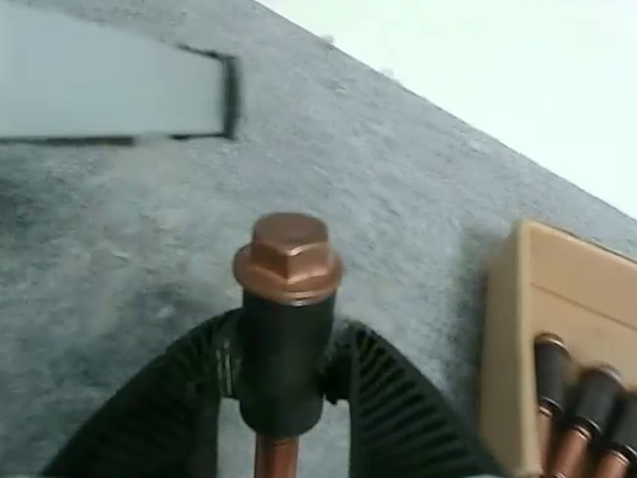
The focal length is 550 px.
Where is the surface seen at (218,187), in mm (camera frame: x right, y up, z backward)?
(-56, 28, -307)

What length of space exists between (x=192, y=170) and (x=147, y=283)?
0.285 ft

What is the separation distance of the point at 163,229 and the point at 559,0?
31.7cm

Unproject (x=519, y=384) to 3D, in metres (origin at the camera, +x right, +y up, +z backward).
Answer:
(0.079, -0.058, -0.223)

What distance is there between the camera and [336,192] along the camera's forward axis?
33.9cm

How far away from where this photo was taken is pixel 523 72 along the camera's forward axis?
1.383ft

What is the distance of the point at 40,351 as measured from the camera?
0.210 m

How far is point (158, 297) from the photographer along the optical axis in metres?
0.243

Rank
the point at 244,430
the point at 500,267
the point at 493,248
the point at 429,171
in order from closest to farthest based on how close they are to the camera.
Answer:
the point at 244,430, the point at 500,267, the point at 493,248, the point at 429,171

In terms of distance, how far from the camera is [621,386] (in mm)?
273

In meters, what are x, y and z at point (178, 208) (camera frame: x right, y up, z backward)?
(-0.072, 0.016, -0.285)

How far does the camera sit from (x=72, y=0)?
40.5cm

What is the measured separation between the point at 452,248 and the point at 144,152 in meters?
0.188

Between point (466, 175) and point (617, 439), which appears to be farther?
point (466, 175)

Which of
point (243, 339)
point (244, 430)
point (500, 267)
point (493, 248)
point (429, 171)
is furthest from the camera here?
point (429, 171)

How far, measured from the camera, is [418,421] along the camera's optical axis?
0.092m

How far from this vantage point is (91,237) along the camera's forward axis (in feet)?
0.838

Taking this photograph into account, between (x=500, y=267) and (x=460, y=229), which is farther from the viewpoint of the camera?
(x=460, y=229)

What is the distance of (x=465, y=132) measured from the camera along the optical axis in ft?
1.469

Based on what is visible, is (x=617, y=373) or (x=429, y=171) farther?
(x=429, y=171)

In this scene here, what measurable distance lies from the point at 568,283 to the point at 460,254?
2.48 inches

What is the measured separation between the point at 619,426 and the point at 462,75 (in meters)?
0.290

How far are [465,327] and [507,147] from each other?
0.710ft
